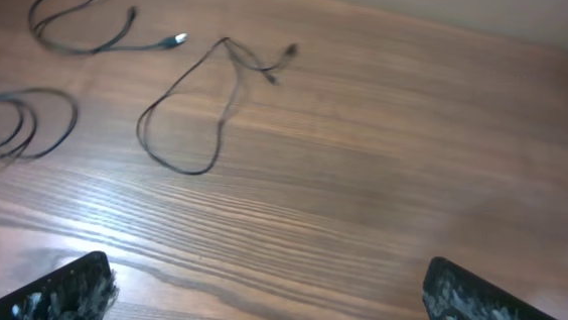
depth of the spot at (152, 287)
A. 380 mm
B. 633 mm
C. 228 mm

A

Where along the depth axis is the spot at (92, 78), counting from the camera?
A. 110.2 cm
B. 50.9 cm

B

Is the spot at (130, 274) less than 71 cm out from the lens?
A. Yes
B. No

A

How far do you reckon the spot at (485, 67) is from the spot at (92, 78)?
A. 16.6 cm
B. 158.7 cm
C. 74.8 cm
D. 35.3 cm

C

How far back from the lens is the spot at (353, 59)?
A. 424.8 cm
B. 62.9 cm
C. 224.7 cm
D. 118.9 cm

B

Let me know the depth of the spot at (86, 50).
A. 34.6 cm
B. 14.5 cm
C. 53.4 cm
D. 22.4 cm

C

